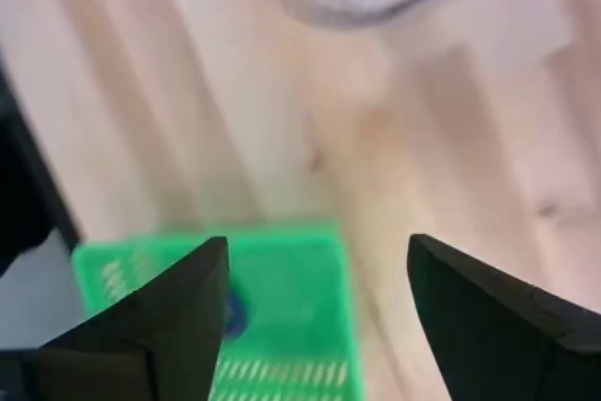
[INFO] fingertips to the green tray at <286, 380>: 173mm
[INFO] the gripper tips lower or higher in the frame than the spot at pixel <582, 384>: higher
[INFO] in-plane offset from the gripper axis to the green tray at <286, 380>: left by 10mm, down by 140mm
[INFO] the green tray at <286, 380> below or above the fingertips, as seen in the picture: below
